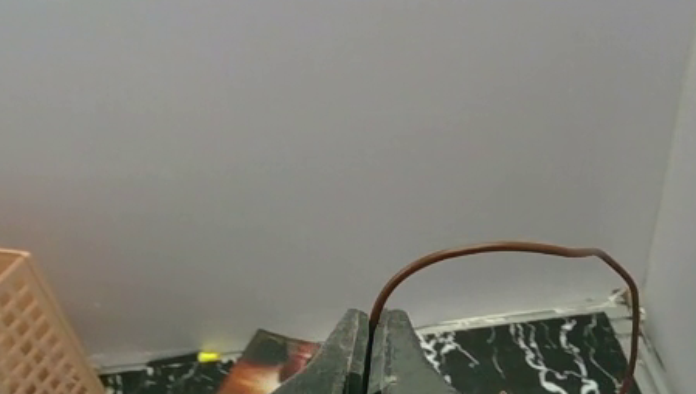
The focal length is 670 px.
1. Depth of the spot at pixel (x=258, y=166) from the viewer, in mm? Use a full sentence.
In this image, the depth of the spot at pixel (x=258, y=166) is roughly 778 millimetres.
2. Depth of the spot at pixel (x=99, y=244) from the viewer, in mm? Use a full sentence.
In this image, the depth of the spot at pixel (x=99, y=244) is roughly 836 millimetres.
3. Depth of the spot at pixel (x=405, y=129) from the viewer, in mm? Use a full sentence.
In this image, the depth of the spot at pixel (x=405, y=129) is roughly 752 millimetres.
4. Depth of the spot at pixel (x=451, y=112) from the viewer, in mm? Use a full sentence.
In this image, the depth of the spot at pixel (x=451, y=112) is roughly 741 millimetres.
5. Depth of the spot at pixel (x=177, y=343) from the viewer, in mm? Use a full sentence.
In this image, the depth of the spot at pixel (x=177, y=343) is roughly 928 millimetres.
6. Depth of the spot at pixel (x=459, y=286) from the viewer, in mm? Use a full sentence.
In this image, the depth of the spot at pixel (x=459, y=286) is roughly 882 millimetres.
